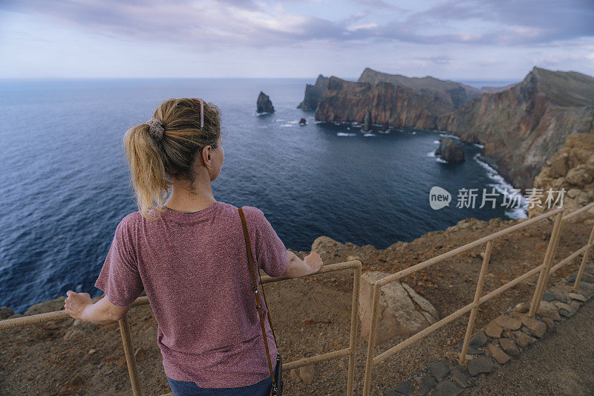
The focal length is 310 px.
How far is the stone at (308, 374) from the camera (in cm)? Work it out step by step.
Edge pixels: (307, 365), (307, 383)
Real size ≈ 25.4 cm
Size in pixels = 383 - 365 = 18 px
Depth = focal length · real size / size in pixels = 310 · 25.4 / 18 = 437.4 cm
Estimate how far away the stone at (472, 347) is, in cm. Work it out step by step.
Edge pixels: (456, 347), (483, 351)
Real size ≈ 37.2 cm
Size in pixels = √((483 - 456)² + (351 - 347)²) = 27 px
Depth = focal length · real size / size in pixels = 310 · 37.2 / 27 = 427.1 cm
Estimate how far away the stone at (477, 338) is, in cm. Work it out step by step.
Edge pixels: (471, 339), (487, 339)
Real size ≈ 23.2 cm
Size in pixels = 487 - 471 = 16 px
Depth = focal length · real size / size in pixels = 310 · 23.2 / 16 = 449.5 cm
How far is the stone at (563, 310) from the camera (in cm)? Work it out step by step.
Edge pixels: (552, 302), (575, 310)
Real size ≈ 38.2 cm
Size in pixels = √((575 - 552)² + (310 - 302)²) = 24 px
Depth = focal length · real size / size in pixels = 310 · 38.2 / 24 = 493.4 cm
